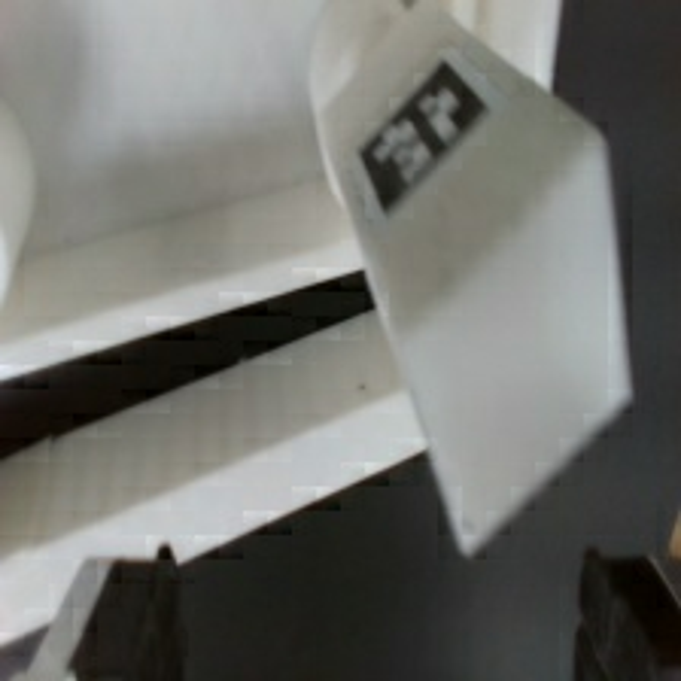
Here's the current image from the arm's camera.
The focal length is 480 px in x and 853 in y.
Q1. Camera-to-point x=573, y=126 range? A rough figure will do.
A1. About 7 centimetres.

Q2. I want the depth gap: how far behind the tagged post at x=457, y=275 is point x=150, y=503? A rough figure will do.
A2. About 9 centimetres.

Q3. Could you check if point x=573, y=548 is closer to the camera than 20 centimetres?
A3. No.

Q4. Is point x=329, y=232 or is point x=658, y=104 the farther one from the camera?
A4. Point x=658, y=104.

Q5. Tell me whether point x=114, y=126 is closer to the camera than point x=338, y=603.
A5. Yes.

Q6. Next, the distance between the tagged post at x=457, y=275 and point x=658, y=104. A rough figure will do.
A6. About 17 centimetres.

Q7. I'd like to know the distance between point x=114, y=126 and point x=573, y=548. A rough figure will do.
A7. About 27 centimetres.

